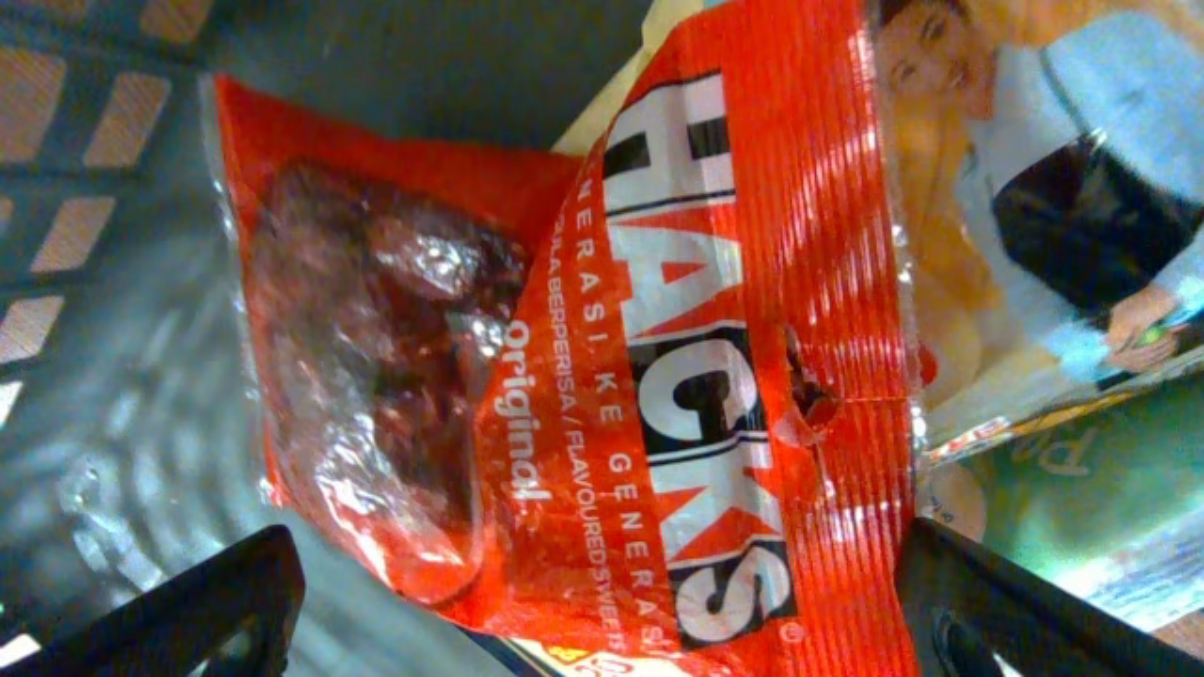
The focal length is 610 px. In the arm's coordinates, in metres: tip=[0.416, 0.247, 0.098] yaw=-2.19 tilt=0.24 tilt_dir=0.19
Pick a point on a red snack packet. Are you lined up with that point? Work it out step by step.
Red snack packet: pixel (599, 461)
Going straight down, the gripper lands at: (604, 532)
Gap right in the picture ≈ -0.001 m
Gap up in the picture ≈ 0.012 m
Picture right, in the arm's axes = (cos(yaw), sin(yaw)) = (cos(-2.19), sin(-2.19)) = (-0.580, -0.814)
Picture up, in the arm's axes = (-sin(yaw), cos(yaw)) = (0.814, -0.580)
Move = gap right · picture right + gap up · picture up = -0.001 · (-0.580, -0.814) + 0.012 · (0.814, -0.580) = (0.010, -0.006) m
Goal = tip + move = (0.416, 0.247) + (0.010, -0.006) = (0.426, 0.241) m
Length of the move = √(0.010² + (-0.006)²) = 0.012 m
Lined up (within 0.02 m)? 0.012 < 0.02, so yes
